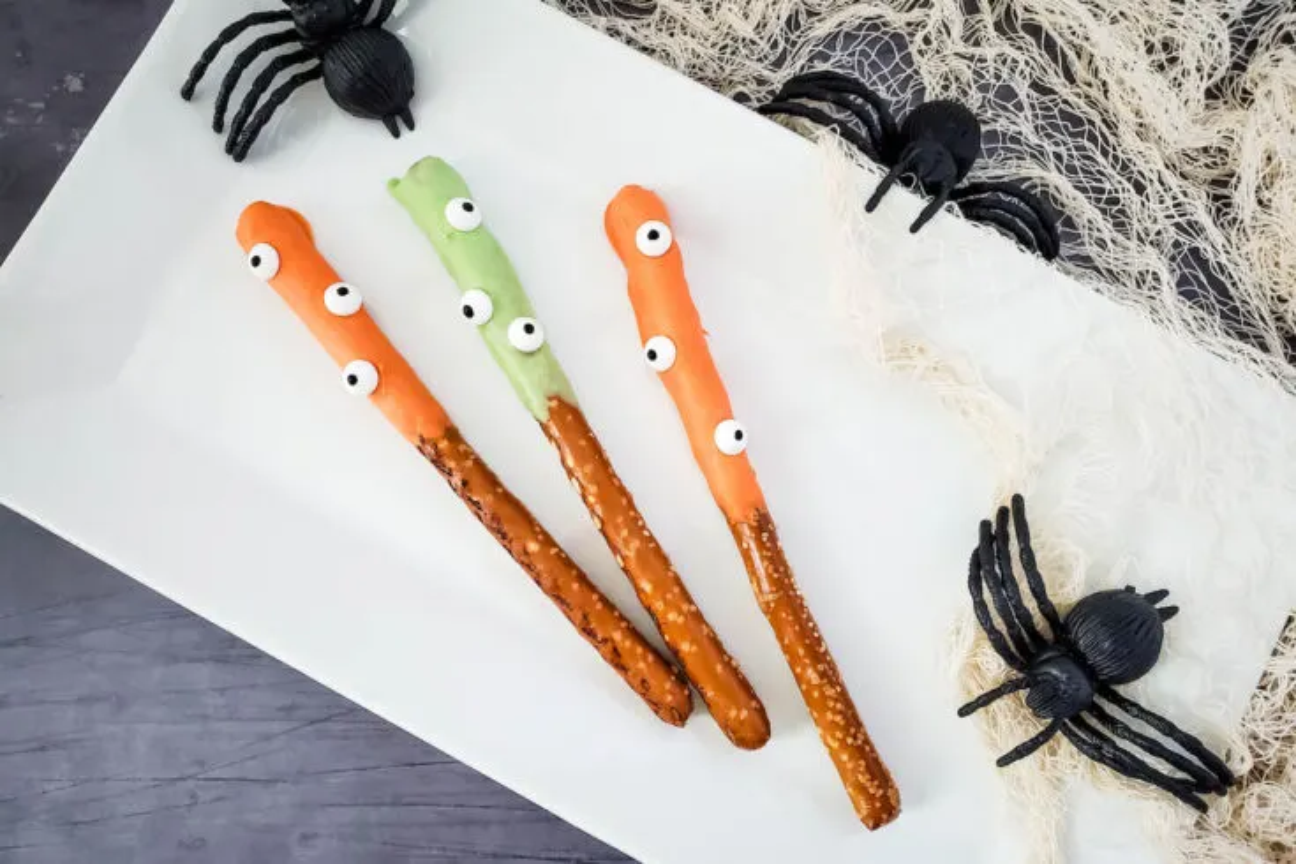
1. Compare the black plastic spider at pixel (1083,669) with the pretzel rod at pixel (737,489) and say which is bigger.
pretzel rod
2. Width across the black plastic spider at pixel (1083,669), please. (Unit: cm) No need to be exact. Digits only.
7
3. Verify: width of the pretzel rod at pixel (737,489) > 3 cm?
nope
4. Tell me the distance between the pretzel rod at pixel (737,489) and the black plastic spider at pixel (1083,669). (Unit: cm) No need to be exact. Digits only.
11
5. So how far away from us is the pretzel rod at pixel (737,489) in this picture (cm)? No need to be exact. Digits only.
54
